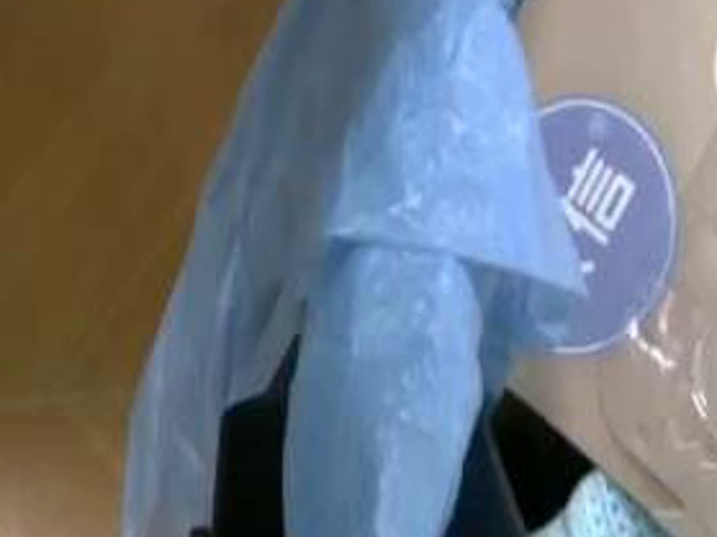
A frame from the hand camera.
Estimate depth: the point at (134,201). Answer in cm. Around 83.7 centimetres.
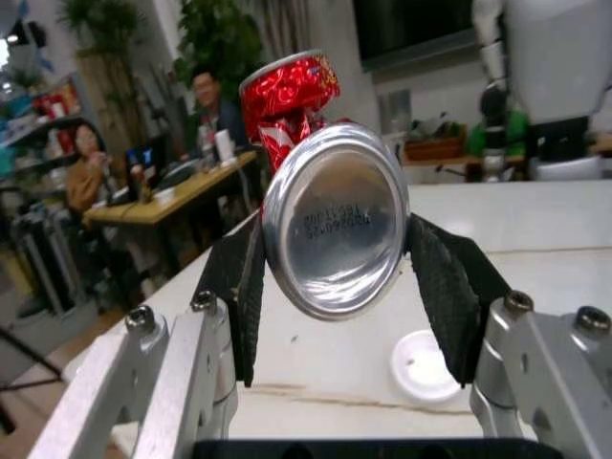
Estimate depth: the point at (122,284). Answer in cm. Around 224.7 centimetres.
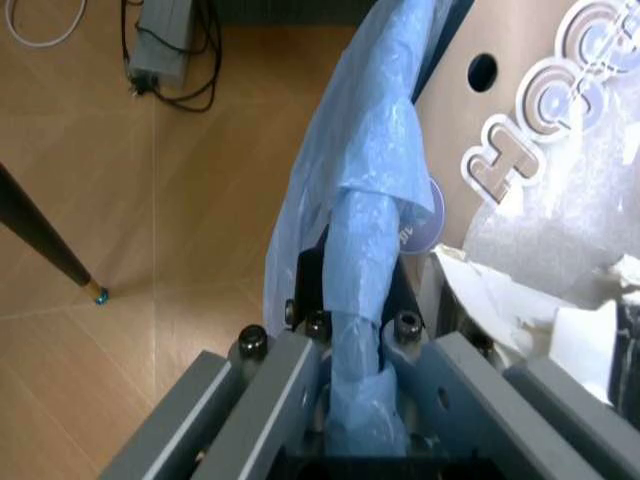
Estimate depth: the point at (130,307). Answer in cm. Around 76.7 centimetres.
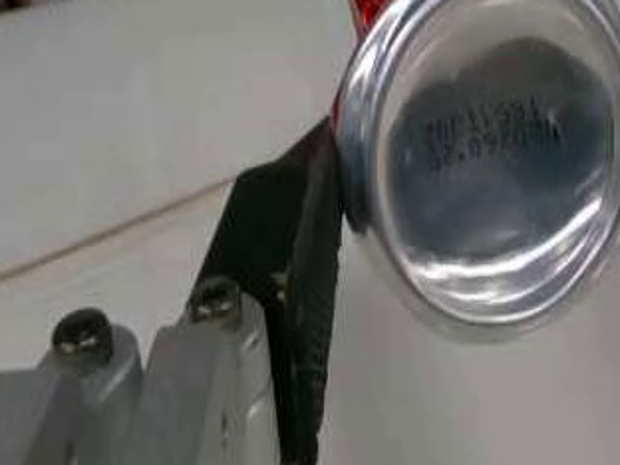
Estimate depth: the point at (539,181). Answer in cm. Around 12.4 centimetres.
